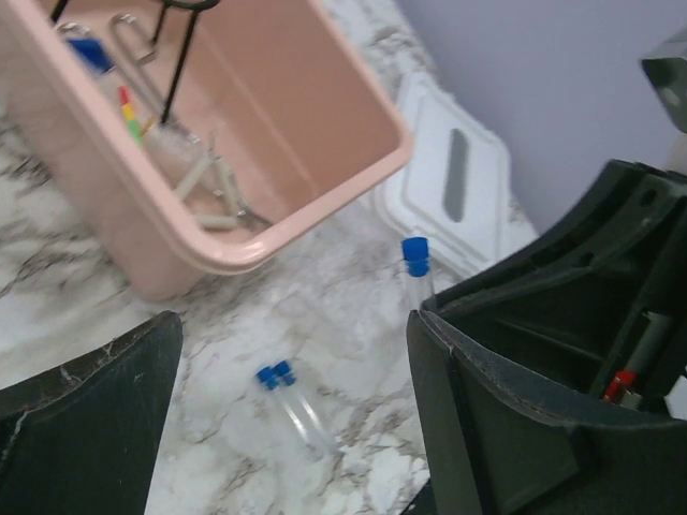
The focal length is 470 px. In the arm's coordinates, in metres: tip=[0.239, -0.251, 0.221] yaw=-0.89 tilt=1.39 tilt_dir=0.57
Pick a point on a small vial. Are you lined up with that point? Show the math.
Small vial: at (417, 260)
Going straight down, the gripper lands at: (135, 416)
Error right in the image ≈ 0.073 m
Error up in the image ≈ 0.050 m
Image right, in the arm's axes = (cos(yaw), sin(yaw)) = (cos(-0.89), sin(-0.89)) = (0.629, -0.777)
Image up, in the arm's axes = (-sin(yaw), cos(yaw)) = (0.777, 0.629)
Move = error right × image right + error up × image up = 0.073 × (0.629, -0.777) + 0.050 × (0.777, 0.629) = (0.085, -0.025) m
Goal = tip + move = (0.239, -0.251) + (0.085, -0.025) = (0.324, -0.276) m
Distance to move = √(0.085² + (-0.025)²) = 0.089 m
Lined up (within 0.02 m)? 0.089 ≥ 0.02, so no
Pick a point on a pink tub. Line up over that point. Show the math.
Pink tub: at (278, 86)
Going straight down, the gripper lands at: (135, 416)
Error right in the image ≈ 0.054 m
Error up in the image ≈ 0.267 m
Image right, in the arm's axes = (cos(yaw), sin(yaw)) = (cos(-0.89), sin(-0.89)) = (0.629, -0.777)
Image up, in the arm's axes = (-sin(yaw), cos(yaw)) = (0.777, 0.629)
Move = error right × image right + error up × image up = 0.054 × (0.629, -0.777) + 0.267 × (0.777, 0.629) = (0.241, 0.126) m
Goal = tip + move = (0.239, -0.251) + (0.241, 0.126) = (0.480, -0.125) m
Distance to move = √(0.241² + 0.126²) = 0.272 m
Lined up to begin with (within 0.02 m)? 0.272 ≥ 0.02, so no
